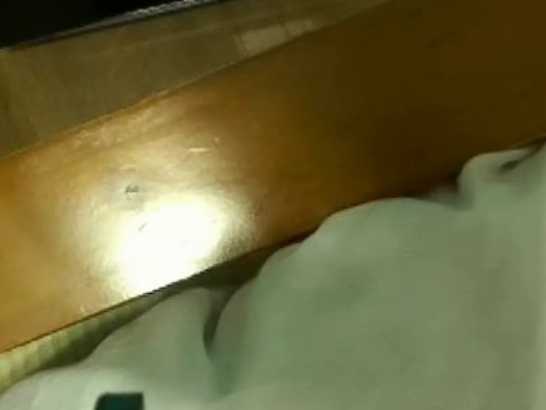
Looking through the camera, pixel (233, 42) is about 1222 mm away.
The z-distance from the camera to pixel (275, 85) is 355 mm.
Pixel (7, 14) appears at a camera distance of 1165 mm.
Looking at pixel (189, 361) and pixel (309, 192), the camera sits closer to pixel (189, 361).
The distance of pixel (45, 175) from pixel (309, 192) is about 94 mm.
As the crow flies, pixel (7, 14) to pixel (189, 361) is 944 mm.
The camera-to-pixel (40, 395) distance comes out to 323 mm.
